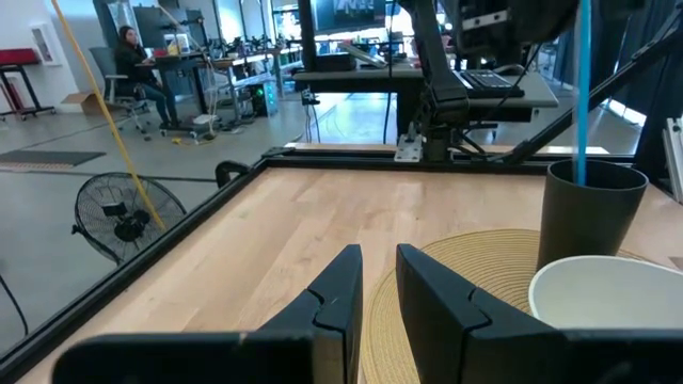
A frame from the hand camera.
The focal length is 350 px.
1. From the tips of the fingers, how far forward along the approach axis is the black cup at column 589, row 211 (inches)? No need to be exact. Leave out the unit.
7
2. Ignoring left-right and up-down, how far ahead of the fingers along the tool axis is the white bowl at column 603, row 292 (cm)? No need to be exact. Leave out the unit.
16
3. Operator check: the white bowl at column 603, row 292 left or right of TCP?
right
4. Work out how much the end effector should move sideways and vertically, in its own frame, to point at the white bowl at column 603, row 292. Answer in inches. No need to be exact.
right by 8, down by 5
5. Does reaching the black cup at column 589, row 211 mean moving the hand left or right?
right
